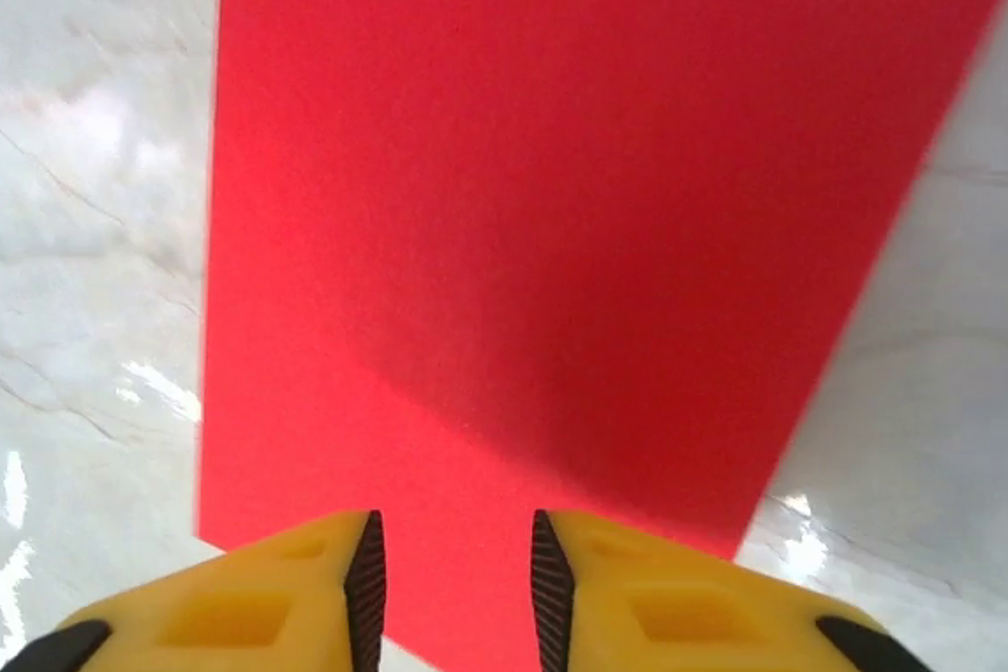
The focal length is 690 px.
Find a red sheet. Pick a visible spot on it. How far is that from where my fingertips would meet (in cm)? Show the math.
Where the fingertips would meet: pixel (457, 546), depth ≈ 9.3 cm
Red sheet: pixel (573, 131), depth ≈ 9.0 cm
Ahead = object depth − fingertip depth = 9.0 − 9.3 = -0.3 cm
Right of the fingertips ≈ 1.5 cm
Down from the fingertips ≈ -5.5 cm
Distance = √(ahead² + right² + down²) = √((-0.3)² + 1.5² + (-5.5)²) = 5.7 cm
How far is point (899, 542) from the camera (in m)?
0.092
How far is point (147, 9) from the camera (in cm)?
10.8
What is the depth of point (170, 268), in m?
0.124
